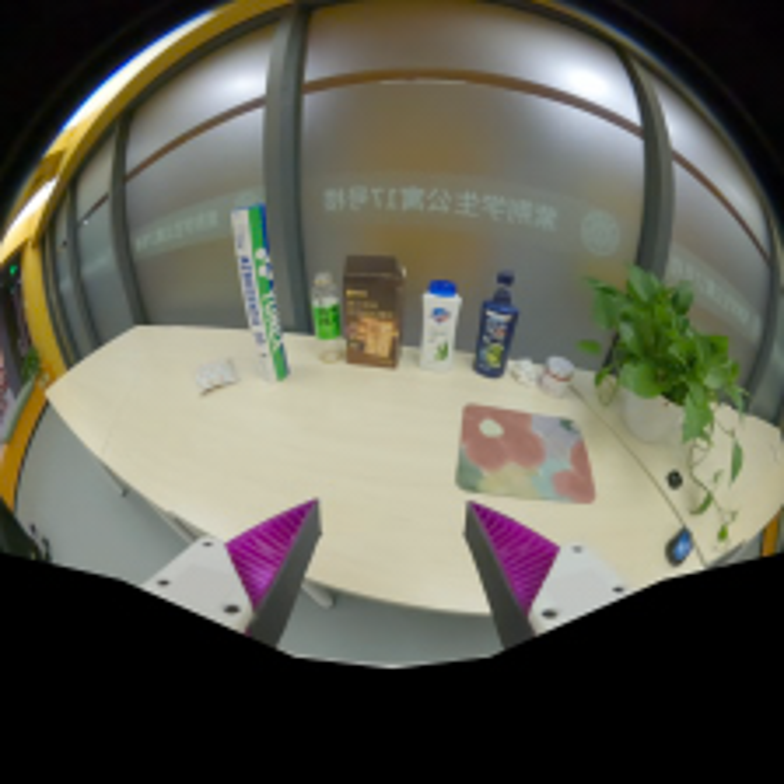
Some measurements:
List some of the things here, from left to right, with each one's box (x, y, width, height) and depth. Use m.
1. small white packet: [196, 360, 42, 32], 0.652 m
2. green and white box: [231, 206, 59, 176], 0.443 m
3. clear green-labeled bottle: [312, 273, 31, 91], 0.674 m
4. brown box: [343, 256, 63, 112], 0.589 m
5. white bottle with blue cap: [420, 280, 42, 91], 0.605 m
6. floral mouse pad: [455, 406, 140, 98], 0.509 m
7. dark blue pump bottle: [472, 270, 46, 108], 0.596 m
8. small white packet: [508, 360, 34, 25], 0.670 m

